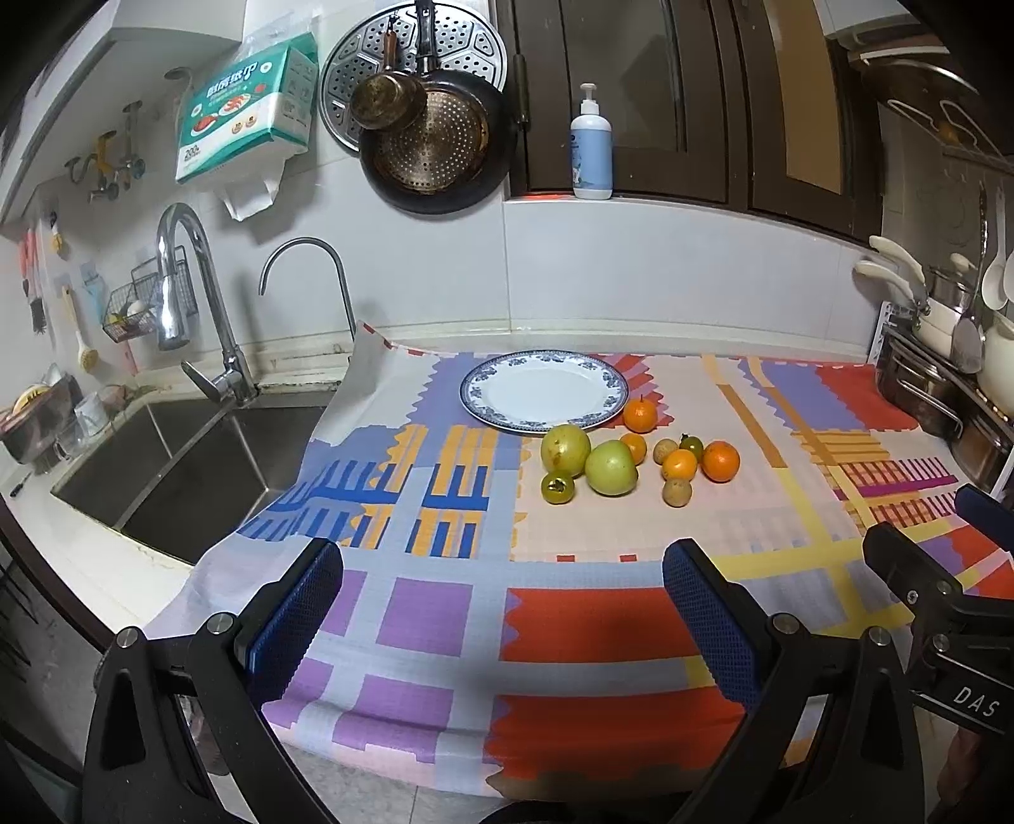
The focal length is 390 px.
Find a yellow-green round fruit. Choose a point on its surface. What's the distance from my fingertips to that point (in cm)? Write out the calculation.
Where the fingertips would meet: at (501, 531), depth ≈ 13.1 cm
Yellow-green round fruit: at (564, 450), depth ≈ 34.7 cm
Ahead = object depth − fingertip depth = 34.7 − 13.1 = 21.6 cm
Right of the fingertips ≈ 5.6 cm
Down from the fingertips ≈ -1.7 cm
Total distance = √(ahead² + right² + down²) = √(21.6² + 5.6² + (-1.7)²) = 22.4 cm
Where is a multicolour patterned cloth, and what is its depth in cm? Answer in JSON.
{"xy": [501, 642], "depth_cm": 23.5}
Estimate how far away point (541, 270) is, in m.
0.54
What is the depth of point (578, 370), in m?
0.55
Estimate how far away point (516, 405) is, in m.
0.49
